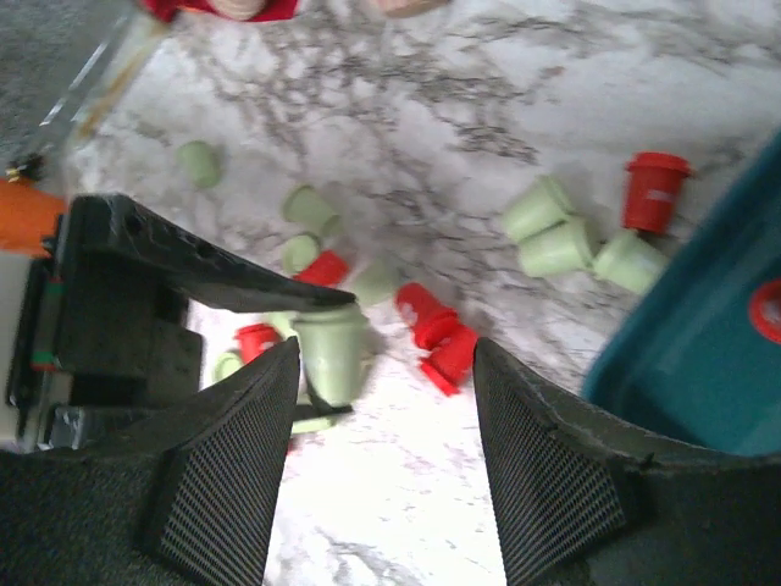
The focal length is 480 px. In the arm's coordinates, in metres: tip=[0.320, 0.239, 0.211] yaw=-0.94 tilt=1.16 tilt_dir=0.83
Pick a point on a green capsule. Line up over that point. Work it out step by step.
Green capsule: pixel (199, 161)
Going straight down, the gripper lands at: (510, 385)
Gap right in the image ≈ -0.272 m
Gap up in the image ≈ 0.215 m
Image right, in the arm's axes = (cos(yaw), sin(yaw)) = (cos(-0.94), sin(-0.94)) = (0.590, -0.808)
Image up, in the arm's axes = (-sin(yaw), cos(yaw)) = (0.808, 0.590)
Move = gap right * image right + gap up * image up = -0.272 * (0.590, -0.808) + 0.215 * (0.808, 0.590) = (0.013, 0.347) m
Goal = tip + move = (0.320, 0.239) + (0.013, 0.347) = (0.333, 0.586) m
Length of the move = sqrt(0.013^2 + 0.347^2) = 0.347 m
Lined up before moving (within 0.02 m)? 0.347 >= 0.02, so no
